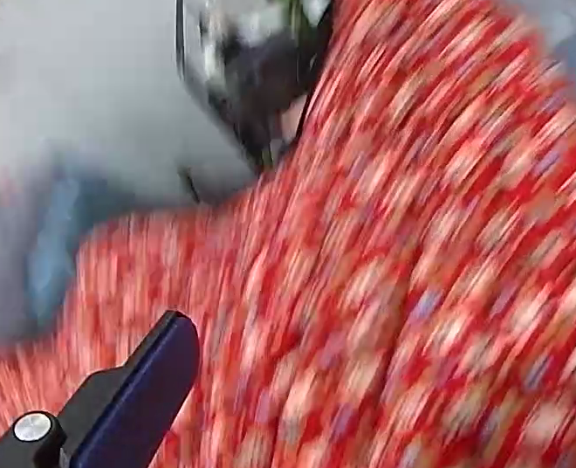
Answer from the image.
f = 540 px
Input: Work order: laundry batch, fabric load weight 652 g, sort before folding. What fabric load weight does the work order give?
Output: 652 g
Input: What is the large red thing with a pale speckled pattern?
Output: It is a piece of patterned fabric, possibly a garment.
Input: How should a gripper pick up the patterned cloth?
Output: It should pinch a fold of the cloth gently and lift slowly so that it doesn't snag or slip.
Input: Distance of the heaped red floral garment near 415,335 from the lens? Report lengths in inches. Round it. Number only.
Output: 6
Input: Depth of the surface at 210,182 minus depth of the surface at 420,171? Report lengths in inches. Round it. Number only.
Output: 54
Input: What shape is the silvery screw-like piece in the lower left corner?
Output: It is round.
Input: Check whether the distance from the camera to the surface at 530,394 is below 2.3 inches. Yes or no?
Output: No
